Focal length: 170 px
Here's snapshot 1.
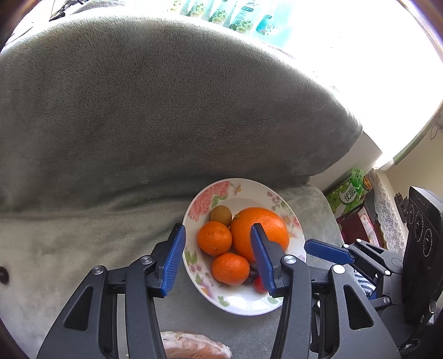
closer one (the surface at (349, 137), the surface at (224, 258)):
surface at (224, 258)
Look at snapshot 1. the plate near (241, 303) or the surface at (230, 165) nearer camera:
plate near (241, 303)
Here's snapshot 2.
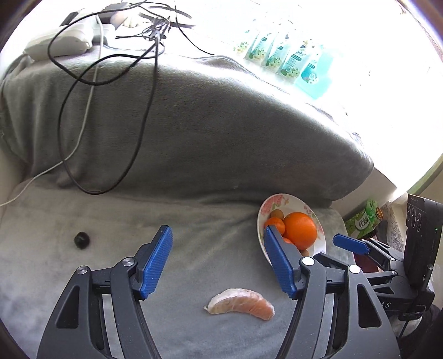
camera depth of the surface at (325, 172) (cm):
30.3
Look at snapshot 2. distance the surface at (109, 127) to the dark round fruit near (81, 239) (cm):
15.2
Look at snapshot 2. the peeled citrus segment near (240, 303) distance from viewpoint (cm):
19.4
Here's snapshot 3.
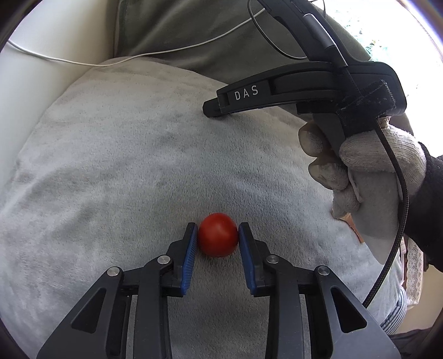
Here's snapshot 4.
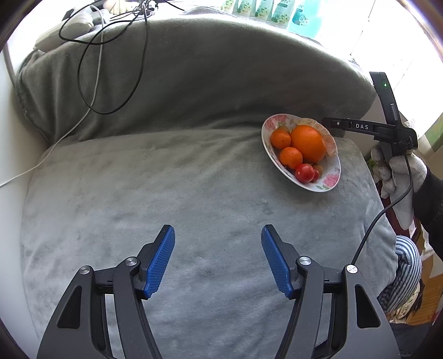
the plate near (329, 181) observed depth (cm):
26.2
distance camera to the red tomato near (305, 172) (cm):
23.9
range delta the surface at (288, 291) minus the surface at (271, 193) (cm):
-19.9
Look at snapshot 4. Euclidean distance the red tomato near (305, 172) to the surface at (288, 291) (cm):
21.6
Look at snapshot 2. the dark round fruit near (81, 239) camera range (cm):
16.4
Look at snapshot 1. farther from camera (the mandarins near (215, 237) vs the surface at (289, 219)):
surface at (289, 219)
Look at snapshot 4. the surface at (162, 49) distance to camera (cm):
17.7
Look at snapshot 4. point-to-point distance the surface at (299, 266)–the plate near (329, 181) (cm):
25.6
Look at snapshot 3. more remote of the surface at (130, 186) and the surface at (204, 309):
surface at (130, 186)
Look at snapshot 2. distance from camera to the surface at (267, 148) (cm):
23.7
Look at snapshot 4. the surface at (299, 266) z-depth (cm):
7.0
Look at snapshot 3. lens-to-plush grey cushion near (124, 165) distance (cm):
12.7
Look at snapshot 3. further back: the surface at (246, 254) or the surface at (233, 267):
surface at (233, 267)
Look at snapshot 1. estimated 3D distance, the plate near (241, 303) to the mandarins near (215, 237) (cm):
8.3
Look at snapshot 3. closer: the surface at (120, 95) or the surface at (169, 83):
surface at (120, 95)
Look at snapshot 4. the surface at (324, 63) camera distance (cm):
21.0
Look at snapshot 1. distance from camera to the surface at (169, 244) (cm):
9.4
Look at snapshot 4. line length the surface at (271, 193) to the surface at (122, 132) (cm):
30.0
